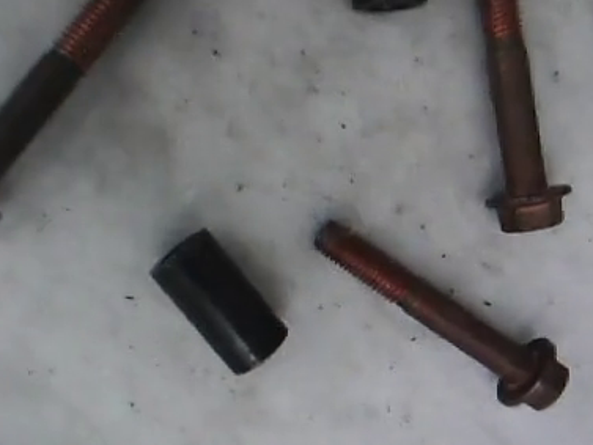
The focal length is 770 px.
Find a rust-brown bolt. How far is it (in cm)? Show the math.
Location: (444, 315)
Endpoints: (365, 239), (558, 398)
Size in pixels = √((558 - 365)² + (398 - 239)²) = 250 px
Physical size ≈ 6.3 cm
Distance from the camera = focal length × physical size / size in pixels = 770 × 6.3 / 250 = 19.4 cm
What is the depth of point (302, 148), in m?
0.19
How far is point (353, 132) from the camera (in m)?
0.19
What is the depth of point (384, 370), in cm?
20.7
